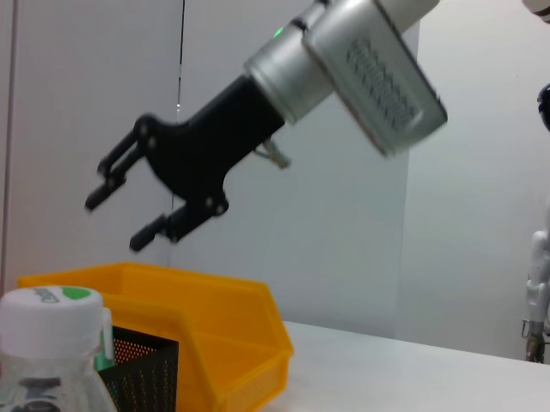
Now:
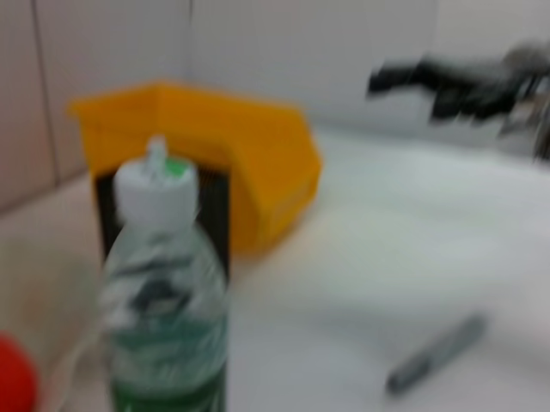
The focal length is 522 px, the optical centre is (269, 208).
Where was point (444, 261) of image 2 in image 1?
out of view
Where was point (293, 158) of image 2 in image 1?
[260, 342]
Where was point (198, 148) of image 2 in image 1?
[150, 321]
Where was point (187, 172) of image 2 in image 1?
[93, 296]
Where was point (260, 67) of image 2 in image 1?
[236, 262]
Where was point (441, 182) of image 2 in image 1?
[426, 378]
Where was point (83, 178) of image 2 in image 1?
hidden
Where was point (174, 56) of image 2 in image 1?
[149, 251]
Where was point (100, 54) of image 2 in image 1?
[70, 242]
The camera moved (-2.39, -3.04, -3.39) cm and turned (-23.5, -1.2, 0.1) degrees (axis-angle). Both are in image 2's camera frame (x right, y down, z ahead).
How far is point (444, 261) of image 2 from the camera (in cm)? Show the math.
Same point in image 1: out of view, so can't triangulate
Depth ≈ 50.5 cm
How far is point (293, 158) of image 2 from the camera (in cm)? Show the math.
Same point in image 1: (260, 342)
Lens distortion: small
With the camera's turn undone = (260, 342) rotated by (23.5, 1.2, -0.1) degrees = (271, 124)
Parallax in y = 124 − 158 = -34 px
Pixels from centre = 124 − 208 = -84 px
Depth = (focal length × move down − pixels from centre × move ahead) / parallax = (522 × (-3.04) − (-84) × (-3.39)) / (-34) = (-1586.88 − 284.76) / (-34) = -1871.64 / (-34) = 55.0 cm
